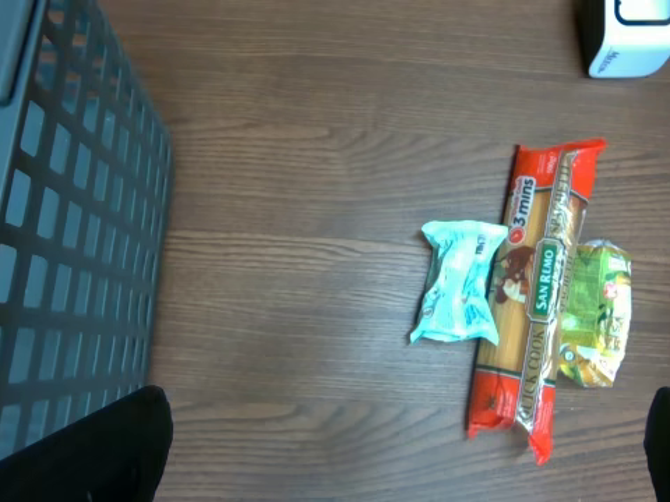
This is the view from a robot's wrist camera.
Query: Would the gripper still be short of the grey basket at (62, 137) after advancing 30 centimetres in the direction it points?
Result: No.
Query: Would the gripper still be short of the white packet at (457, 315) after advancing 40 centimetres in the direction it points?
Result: No.
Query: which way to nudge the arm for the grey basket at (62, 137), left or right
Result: That's left.
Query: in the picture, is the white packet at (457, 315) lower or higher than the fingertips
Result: In the picture, the white packet at (457, 315) appears higher than the fingertips.
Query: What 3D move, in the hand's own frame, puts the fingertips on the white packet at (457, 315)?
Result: Move 5.0 centimetres to the right, 16.6 centimetres down and 28.2 centimetres forward.
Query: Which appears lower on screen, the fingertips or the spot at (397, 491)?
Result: In the shot, the spot at (397, 491) appears lower than the fingertips.
